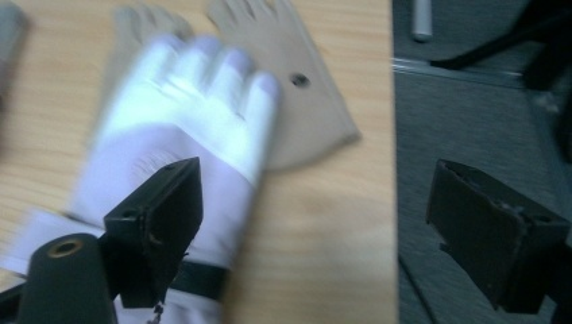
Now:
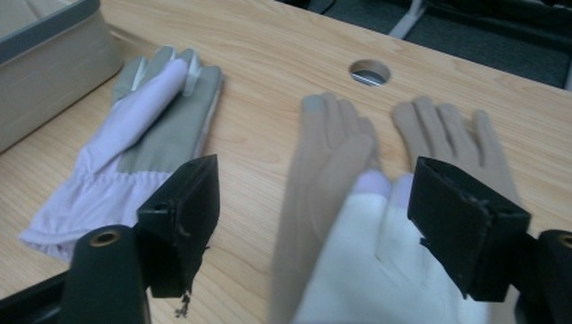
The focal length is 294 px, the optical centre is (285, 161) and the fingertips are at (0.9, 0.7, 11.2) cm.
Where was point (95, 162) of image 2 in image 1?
out of view
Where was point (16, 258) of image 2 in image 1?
out of view
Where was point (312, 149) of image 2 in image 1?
[123, 47]
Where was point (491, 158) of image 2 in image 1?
[283, 14]
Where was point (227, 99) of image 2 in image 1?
[35, 32]
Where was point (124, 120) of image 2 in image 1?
out of view
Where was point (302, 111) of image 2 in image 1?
[114, 24]
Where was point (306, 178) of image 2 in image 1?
[121, 72]
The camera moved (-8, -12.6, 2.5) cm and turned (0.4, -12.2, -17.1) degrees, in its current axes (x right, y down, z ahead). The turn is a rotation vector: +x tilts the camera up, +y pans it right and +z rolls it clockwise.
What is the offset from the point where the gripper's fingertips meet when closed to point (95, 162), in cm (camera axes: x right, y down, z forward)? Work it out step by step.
Match in image 1: out of view, so can't triangulate
Depth: about 24.0 cm
Right of the camera: about -15.7 cm
Down from the camera: about 0.1 cm
From the fingertips = (right, down, depth) - fingertips = (-15.7, 0.1, 24.0) - (0.9, 0.7, 11.2) = (-16.6, -0.6, 12.8) cm
Is that point where the fingertips would close? no
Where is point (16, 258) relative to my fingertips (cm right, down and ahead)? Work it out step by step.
Match in image 1: out of view, so can't triangulate
Depth: about 22.9 cm
Right of the camera: about -21.1 cm
Down from the camera: about 7.6 cm
From the fingertips = (right, down, depth) - fingertips = (-21.1, 7.6, 22.9) - (0.9, 0.7, 11.2) = (-22.0, 6.9, 11.7) cm
Is that point where the fingertips would close? no
